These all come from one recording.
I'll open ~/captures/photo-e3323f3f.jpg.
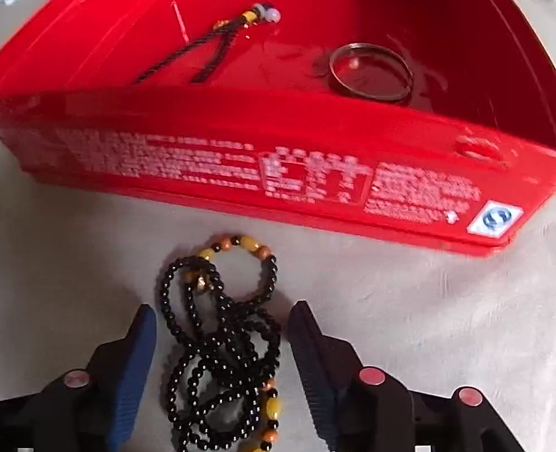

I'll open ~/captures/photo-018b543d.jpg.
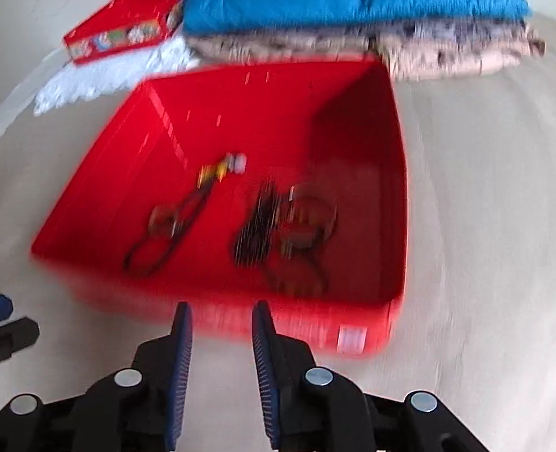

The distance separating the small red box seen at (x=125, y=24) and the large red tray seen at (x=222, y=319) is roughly 20.1 inches.
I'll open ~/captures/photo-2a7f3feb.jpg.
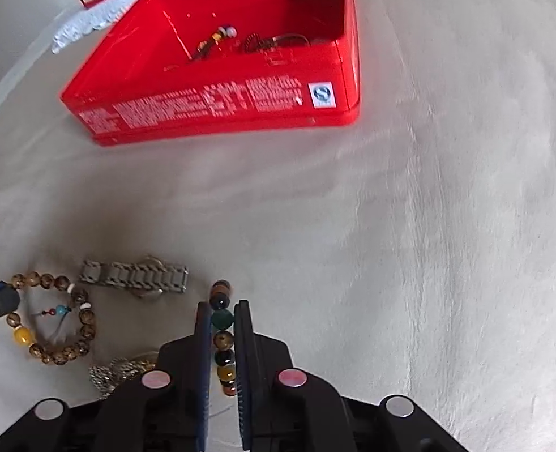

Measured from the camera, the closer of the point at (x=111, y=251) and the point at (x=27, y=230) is the point at (x=111, y=251).
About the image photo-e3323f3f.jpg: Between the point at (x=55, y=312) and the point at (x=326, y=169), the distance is 4.9 inches.
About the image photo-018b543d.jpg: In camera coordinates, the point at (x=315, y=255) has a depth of 9.7 inches.
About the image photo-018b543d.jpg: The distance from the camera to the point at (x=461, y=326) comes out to 7.8 inches.
